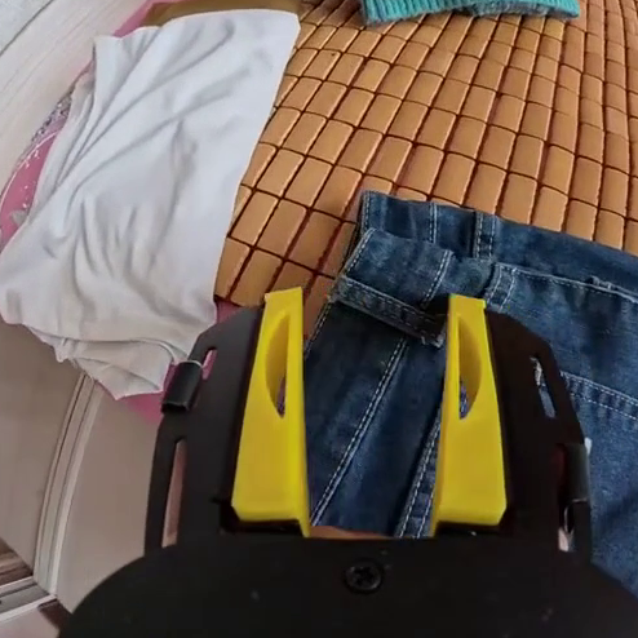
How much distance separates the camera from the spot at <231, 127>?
28.2 cm
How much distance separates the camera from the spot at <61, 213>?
28.0 cm
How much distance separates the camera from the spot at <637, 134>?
23.5 cm
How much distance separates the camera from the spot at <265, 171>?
29.7 cm
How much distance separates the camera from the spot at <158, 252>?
27.0 cm
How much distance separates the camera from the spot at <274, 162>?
29.8 cm
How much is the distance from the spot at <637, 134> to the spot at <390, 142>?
25.4 cm
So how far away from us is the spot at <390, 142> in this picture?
28.4 cm
